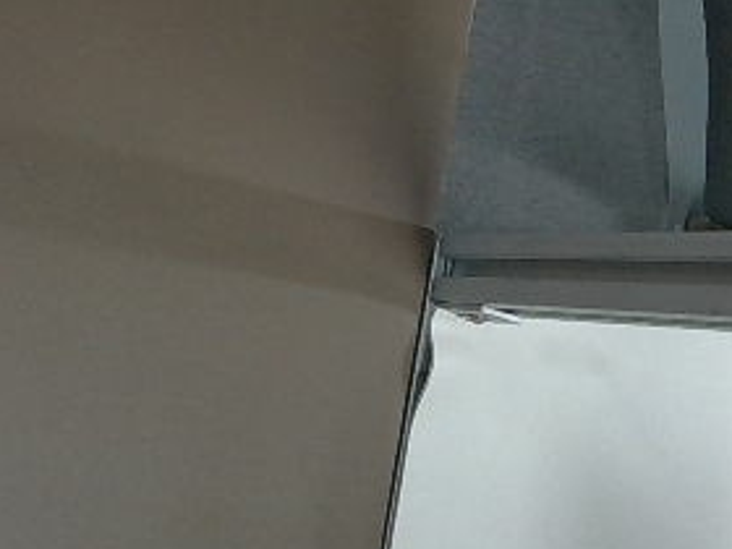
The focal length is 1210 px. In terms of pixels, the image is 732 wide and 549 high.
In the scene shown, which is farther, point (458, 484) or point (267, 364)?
point (458, 484)

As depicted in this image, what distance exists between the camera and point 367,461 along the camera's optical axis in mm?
508

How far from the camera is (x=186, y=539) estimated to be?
0.46 metres

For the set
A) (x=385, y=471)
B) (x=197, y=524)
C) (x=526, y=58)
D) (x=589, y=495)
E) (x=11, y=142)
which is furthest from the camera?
(x=526, y=58)

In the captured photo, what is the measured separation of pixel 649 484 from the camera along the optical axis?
2.119 ft

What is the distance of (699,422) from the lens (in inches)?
26.46

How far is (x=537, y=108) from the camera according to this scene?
3.749 ft

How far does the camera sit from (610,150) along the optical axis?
1.21 m

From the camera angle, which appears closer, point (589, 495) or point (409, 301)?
point (409, 301)

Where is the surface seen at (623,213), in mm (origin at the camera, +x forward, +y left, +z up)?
(1224, -261, 63)

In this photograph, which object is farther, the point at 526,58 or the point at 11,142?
the point at 526,58

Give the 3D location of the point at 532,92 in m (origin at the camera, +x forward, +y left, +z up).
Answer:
(1.137, -0.158, 0.173)

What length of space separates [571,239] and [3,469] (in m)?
0.23

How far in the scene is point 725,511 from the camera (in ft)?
2.27

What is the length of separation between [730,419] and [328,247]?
12.45 inches

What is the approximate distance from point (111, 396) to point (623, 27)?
3.021 ft

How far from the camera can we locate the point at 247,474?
1.542ft

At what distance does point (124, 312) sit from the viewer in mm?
432

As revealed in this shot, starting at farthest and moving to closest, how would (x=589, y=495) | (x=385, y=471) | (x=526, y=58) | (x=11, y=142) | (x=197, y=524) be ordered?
(x=526, y=58) > (x=589, y=495) > (x=385, y=471) > (x=197, y=524) > (x=11, y=142)

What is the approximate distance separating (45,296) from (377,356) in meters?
0.15

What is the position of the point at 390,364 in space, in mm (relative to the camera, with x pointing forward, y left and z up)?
(513, -10, -38)

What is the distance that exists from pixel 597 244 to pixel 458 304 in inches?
3.09

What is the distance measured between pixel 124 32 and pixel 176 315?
104mm
